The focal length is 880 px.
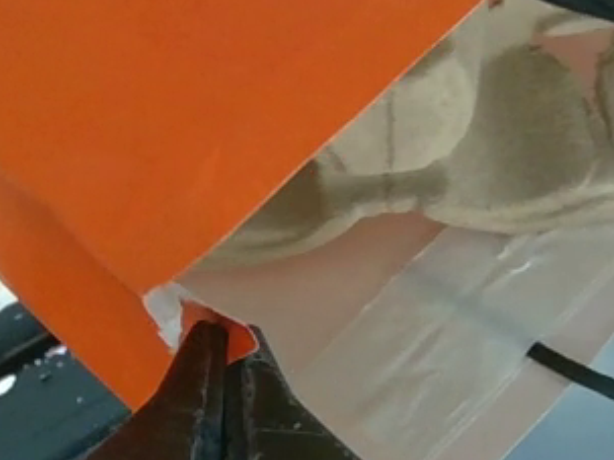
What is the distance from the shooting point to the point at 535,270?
9.53 inches

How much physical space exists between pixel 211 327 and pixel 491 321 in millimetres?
121

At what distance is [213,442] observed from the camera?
94mm

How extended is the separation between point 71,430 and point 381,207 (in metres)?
0.292

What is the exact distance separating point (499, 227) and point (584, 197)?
0.022 meters

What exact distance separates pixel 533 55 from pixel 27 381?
304mm

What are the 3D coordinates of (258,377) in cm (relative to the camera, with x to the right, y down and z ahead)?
(-0.6, 1.9, 11.0)

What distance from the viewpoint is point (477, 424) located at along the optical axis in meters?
0.216

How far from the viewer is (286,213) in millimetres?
222

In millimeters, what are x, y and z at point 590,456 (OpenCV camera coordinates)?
(230, 186, 741)

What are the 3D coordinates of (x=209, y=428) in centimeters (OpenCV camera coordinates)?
(-1.1, 2.2, 9.5)

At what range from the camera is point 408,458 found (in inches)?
8.08

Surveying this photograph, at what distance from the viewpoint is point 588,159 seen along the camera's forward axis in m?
0.227

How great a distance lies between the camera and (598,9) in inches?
7.16

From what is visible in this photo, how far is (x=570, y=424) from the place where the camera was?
71.1 cm

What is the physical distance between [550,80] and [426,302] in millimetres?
66

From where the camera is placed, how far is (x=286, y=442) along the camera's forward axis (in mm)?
90
